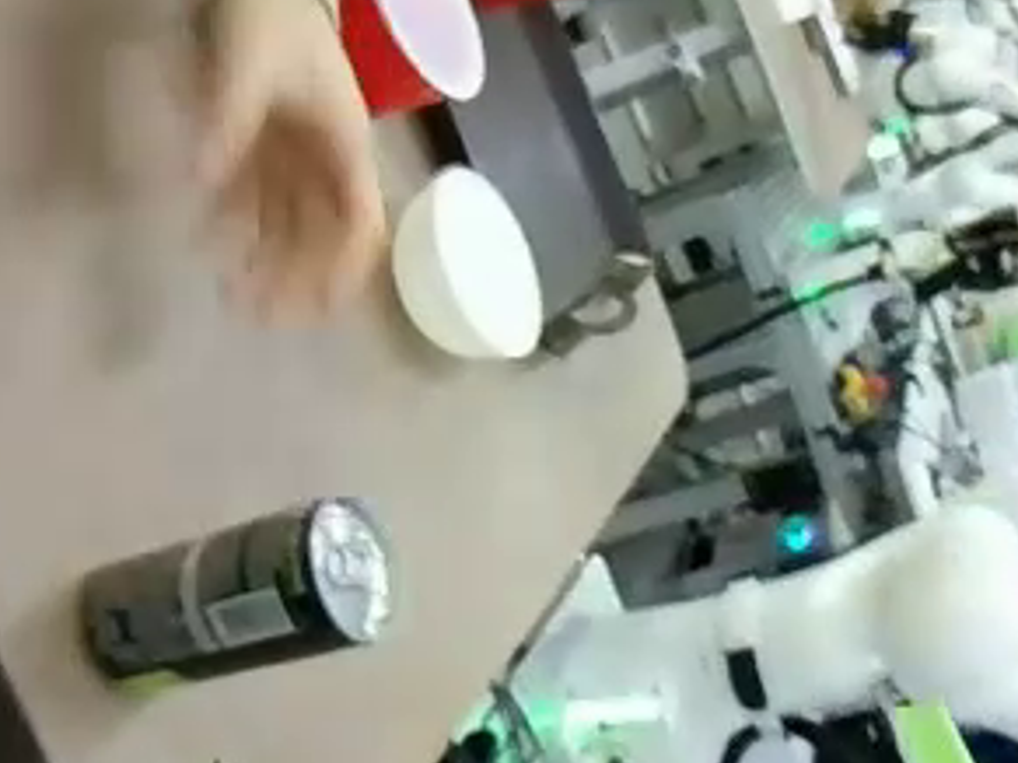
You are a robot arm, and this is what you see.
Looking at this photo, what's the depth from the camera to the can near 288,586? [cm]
41.9 cm

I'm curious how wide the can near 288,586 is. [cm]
4.9 cm

